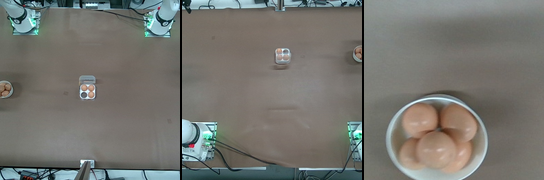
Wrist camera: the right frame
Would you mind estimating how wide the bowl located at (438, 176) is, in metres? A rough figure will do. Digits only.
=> 0.12
